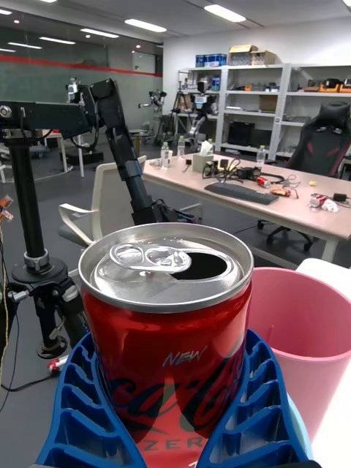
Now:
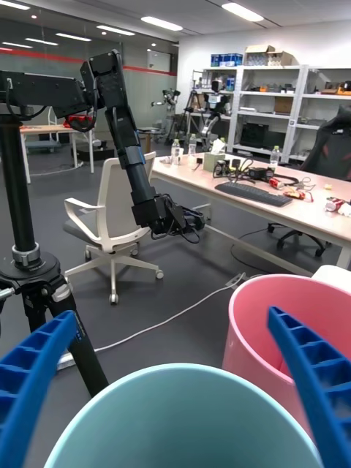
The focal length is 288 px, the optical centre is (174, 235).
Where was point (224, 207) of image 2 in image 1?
[214, 206]
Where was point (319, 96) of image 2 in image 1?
[303, 93]
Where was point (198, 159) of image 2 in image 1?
[187, 161]
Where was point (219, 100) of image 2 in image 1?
[205, 100]
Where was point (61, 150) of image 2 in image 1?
[49, 154]
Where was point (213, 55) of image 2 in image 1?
[197, 56]
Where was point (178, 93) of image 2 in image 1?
[165, 94]
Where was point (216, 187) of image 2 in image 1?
[205, 188]
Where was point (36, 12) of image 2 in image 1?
[19, 17]
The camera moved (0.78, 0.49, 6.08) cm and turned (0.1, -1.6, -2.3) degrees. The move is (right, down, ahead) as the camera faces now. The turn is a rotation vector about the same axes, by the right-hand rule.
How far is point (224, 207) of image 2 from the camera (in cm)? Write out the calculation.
Match in image 1: (214, 206)
Lens distortion: small
Without the rotation = (214, 206) rotated by (-0.1, 1.6, 2.3) degrees = (223, 208)
Shift in x = 223 - 224 = -1 px, too small to triangulate
Depth by eye ≈ 376.1 cm
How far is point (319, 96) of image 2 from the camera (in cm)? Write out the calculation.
Match in image 1: (303, 93)
Lens distortion: small
Without the rotation = (303, 93) rotated by (-0.1, 1.6, 2.3) degrees = (318, 97)
Shift in x = 318 - 319 = -1 px, too small to triangulate
Depth by eye ≈ 578.2 cm
